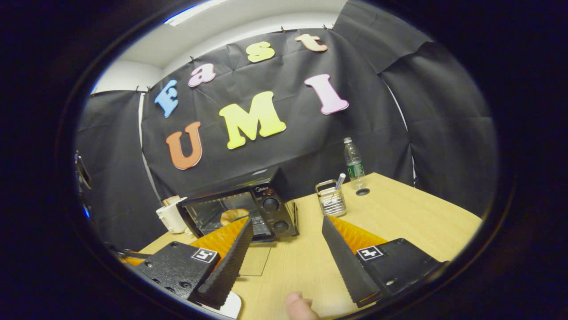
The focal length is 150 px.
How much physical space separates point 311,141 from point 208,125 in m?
0.632

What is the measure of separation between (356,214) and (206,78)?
1.213m

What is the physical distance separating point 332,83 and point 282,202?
2.543ft

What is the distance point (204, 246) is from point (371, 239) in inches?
4.97

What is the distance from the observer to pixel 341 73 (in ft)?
2.165

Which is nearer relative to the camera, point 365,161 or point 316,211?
point 316,211

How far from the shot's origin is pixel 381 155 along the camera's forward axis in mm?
671

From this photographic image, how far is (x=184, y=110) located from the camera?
0.735m

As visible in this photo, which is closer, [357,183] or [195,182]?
[357,183]

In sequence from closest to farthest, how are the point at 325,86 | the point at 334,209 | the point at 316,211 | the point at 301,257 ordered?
1. the point at 301,257
2. the point at 334,209
3. the point at 316,211
4. the point at 325,86

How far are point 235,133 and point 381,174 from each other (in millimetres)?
874

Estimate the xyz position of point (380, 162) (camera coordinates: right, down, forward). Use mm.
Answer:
(539, -8, 674)

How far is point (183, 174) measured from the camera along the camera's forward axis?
29.69 inches

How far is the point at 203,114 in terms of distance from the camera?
0.762 metres

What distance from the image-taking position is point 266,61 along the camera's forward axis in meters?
0.712

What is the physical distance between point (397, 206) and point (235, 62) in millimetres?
1236

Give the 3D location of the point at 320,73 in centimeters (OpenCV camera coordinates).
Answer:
(21.1, -61.2, 67.9)

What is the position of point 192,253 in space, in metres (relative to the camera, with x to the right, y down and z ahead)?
(-0.058, 0.064, 0.057)

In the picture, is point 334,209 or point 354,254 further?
point 334,209

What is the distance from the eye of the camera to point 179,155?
2.422ft

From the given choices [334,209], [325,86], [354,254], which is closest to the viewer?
[354,254]

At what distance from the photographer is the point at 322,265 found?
0.200m

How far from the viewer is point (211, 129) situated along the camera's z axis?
765 mm
